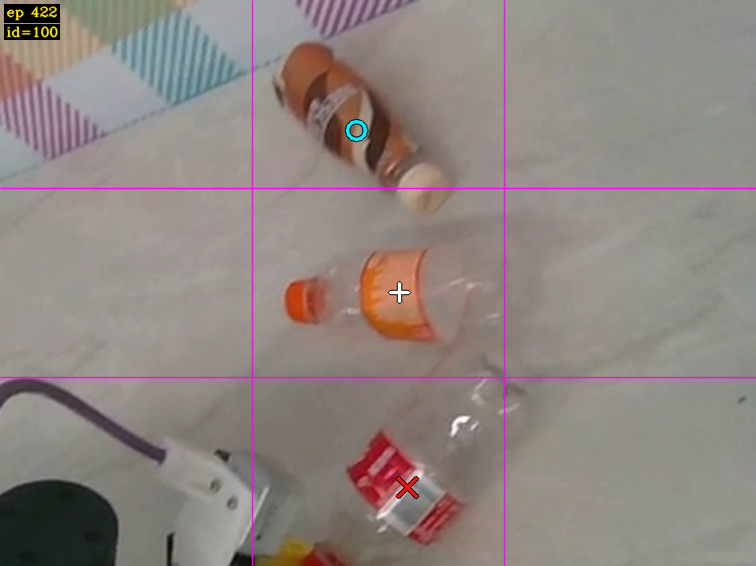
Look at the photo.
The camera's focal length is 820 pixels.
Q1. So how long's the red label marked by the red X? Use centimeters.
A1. about 5.7 centimeters

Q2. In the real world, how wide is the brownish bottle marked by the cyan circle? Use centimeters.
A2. about 4.7 centimeters

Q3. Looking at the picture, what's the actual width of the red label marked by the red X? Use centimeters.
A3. about 3.4 centimeters

